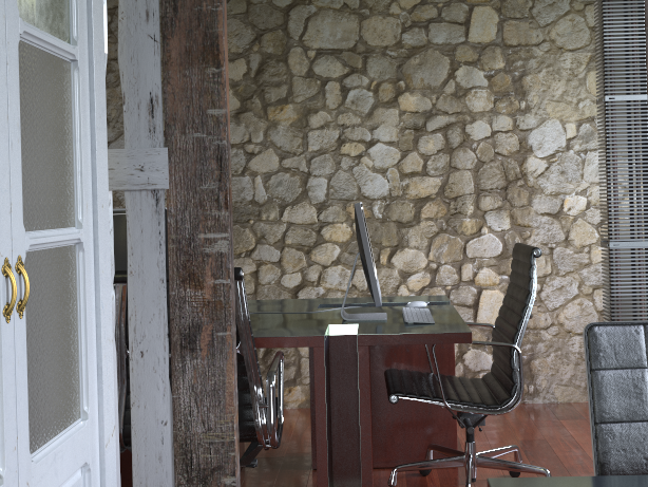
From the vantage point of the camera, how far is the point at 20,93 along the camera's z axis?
189 cm

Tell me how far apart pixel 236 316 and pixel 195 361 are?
37 centimetres

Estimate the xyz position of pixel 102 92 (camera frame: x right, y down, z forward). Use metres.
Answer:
(-0.56, -0.38, 2.37)

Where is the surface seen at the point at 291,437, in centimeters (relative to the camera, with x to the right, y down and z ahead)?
(-17, 101, 493)

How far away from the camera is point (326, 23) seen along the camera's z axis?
5485mm

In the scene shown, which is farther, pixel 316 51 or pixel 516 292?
pixel 316 51

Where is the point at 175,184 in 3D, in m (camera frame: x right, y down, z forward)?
(-0.42, -0.17, 2.68)

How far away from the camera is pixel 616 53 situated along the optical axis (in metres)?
2.49

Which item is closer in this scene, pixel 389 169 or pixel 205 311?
pixel 205 311

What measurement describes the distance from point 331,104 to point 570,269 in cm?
171

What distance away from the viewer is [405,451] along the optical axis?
4300 mm

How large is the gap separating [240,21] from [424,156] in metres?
1.36

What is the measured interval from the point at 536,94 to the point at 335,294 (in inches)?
65.9

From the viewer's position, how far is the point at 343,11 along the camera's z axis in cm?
548

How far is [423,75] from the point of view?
547cm

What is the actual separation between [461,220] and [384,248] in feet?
1.59

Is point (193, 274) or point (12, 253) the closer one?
point (12, 253)

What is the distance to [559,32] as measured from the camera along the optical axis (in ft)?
17.8

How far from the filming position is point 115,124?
5.58 meters

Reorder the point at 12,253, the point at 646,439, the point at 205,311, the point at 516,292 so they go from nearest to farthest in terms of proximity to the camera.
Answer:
the point at 12,253 → the point at 646,439 → the point at 205,311 → the point at 516,292

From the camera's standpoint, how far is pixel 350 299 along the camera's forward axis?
15.3 ft

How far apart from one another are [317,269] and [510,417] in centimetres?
139

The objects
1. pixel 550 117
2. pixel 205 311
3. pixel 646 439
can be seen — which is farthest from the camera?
pixel 550 117
